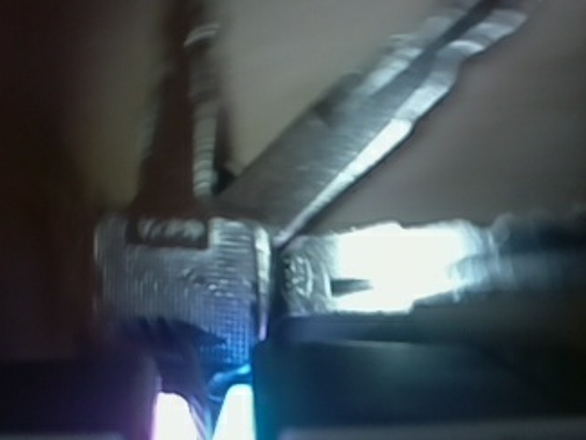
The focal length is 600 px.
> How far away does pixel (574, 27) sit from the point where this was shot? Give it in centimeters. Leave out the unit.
7
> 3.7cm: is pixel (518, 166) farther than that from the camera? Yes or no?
yes
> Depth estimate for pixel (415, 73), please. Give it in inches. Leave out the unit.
3
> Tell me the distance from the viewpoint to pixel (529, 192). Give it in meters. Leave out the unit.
0.07
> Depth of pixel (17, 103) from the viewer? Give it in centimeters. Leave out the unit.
9
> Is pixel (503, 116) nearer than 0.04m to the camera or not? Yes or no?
no
